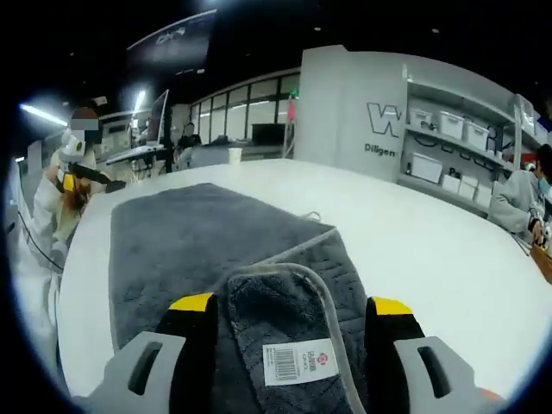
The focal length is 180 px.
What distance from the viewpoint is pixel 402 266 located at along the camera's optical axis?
224 mm

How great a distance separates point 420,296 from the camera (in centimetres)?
16.6

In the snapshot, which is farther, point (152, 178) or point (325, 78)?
point (325, 78)

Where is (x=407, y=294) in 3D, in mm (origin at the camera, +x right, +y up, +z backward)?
(148, -98, -172)

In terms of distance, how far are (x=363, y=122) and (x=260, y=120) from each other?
2.48 meters

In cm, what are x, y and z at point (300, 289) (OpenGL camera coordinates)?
(1.0, -5.3, -12.2)

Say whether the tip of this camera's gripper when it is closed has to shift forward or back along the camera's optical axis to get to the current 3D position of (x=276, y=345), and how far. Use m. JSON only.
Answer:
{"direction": "back", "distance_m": 0.028}

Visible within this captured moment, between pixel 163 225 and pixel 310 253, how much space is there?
0.831ft

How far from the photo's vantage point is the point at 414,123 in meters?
1.41

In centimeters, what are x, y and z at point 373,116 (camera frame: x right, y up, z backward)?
(120.6, 138.5, -206.8)

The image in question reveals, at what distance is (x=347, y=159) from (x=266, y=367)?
276.4 centimetres

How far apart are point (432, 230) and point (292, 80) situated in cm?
382.6

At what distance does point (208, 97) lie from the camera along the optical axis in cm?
453.7

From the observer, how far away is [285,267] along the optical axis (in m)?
0.13

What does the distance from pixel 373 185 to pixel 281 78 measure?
12.179 ft

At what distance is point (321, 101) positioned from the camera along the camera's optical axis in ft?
7.67

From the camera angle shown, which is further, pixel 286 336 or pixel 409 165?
pixel 409 165

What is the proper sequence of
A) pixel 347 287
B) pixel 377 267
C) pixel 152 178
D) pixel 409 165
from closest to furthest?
pixel 347 287
pixel 377 267
pixel 152 178
pixel 409 165

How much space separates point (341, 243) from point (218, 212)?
0.23 meters

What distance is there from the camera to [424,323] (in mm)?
128

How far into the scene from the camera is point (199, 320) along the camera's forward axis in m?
0.07

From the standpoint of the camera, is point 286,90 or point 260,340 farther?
point 286,90

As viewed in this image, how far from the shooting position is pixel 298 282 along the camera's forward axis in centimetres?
12.4

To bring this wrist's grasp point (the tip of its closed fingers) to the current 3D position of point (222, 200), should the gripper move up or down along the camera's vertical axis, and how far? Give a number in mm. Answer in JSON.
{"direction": "up", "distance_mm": 88}

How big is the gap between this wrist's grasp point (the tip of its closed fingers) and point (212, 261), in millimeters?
127

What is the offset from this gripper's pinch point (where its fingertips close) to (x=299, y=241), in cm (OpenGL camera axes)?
(0.8, 1.8, -13.3)

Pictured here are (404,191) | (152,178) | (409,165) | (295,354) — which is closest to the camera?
(295,354)
